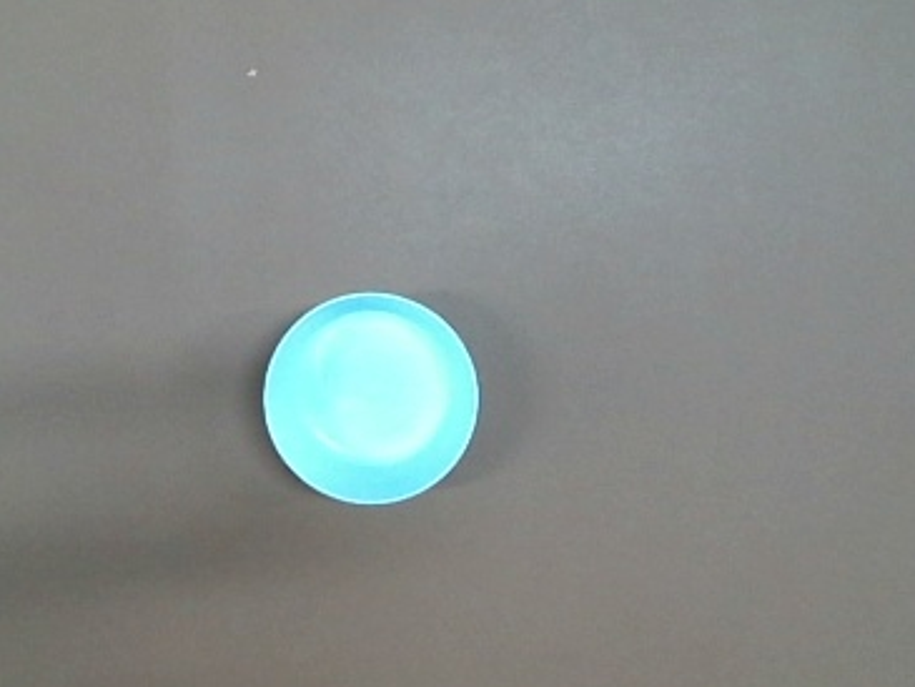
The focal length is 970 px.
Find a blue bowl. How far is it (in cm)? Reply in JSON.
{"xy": [374, 402], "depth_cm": 58.7}
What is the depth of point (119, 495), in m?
0.598
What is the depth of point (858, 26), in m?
0.556
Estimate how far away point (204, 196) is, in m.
0.569
